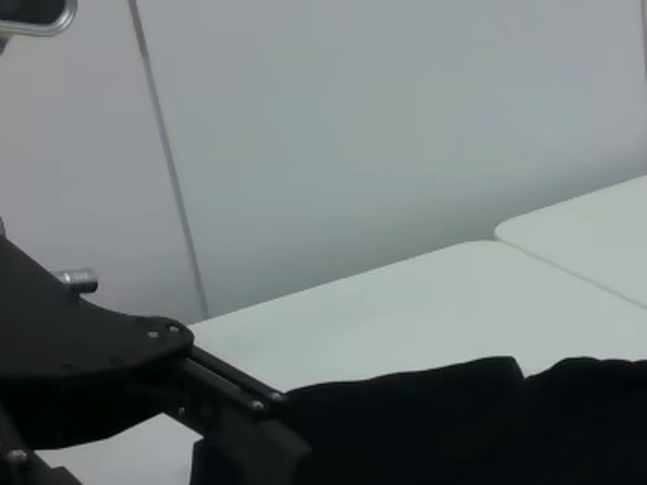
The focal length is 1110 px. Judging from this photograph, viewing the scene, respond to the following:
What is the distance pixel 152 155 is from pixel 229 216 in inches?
3.00

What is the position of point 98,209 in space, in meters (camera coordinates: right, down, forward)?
(-0.167, -0.025, 0.839)

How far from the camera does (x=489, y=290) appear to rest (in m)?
0.746

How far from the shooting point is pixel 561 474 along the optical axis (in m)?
0.503

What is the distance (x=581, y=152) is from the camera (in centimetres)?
93.1

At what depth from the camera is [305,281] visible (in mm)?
897

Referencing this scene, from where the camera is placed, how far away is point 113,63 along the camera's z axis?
809 mm

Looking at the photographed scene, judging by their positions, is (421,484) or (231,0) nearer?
(421,484)

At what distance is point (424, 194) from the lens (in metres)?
0.903

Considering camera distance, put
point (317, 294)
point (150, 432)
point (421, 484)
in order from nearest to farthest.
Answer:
point (421, 484)
point (150, 432)
point (317, 294)

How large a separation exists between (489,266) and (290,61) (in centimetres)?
21.6

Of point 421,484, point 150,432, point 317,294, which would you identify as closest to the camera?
point 421,484

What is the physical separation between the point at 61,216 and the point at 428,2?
32.0 cm

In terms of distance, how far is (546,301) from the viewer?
0.711m

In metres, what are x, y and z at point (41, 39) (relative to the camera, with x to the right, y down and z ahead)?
(-0.196, -0.141, 0.791)

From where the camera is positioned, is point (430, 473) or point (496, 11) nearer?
point (430, 473)

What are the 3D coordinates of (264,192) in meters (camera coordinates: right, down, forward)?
(-0.046, -0.039, 0.867)

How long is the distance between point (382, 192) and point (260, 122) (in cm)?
11.6

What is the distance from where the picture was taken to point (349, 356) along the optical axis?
68.4 centimetres

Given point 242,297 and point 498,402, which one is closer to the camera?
point 498,402

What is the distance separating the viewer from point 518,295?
72.7 centimetres

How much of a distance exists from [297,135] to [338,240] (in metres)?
0.094

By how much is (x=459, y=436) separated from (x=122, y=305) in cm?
38.1
